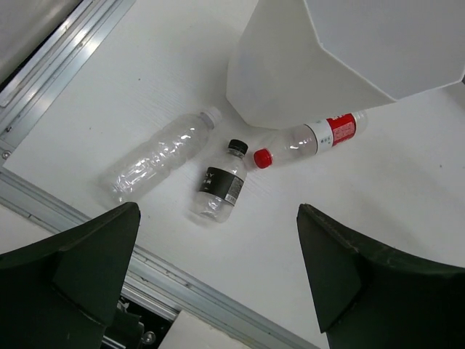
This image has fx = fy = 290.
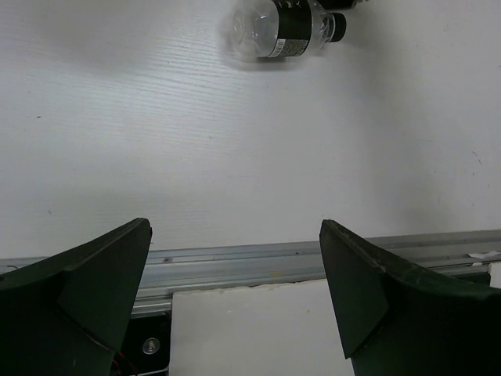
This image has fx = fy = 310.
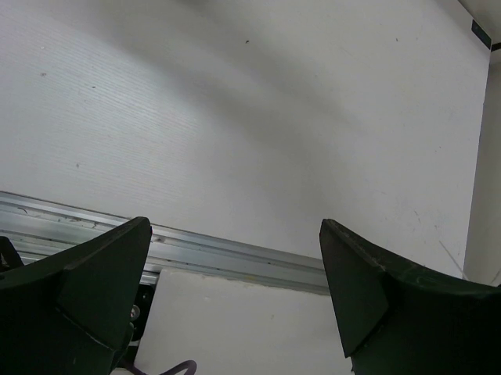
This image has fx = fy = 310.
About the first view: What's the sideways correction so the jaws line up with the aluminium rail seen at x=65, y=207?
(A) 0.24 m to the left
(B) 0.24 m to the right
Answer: A
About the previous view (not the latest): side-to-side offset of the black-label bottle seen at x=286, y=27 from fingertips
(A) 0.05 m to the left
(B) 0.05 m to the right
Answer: B
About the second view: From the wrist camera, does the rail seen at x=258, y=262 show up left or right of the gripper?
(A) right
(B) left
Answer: A
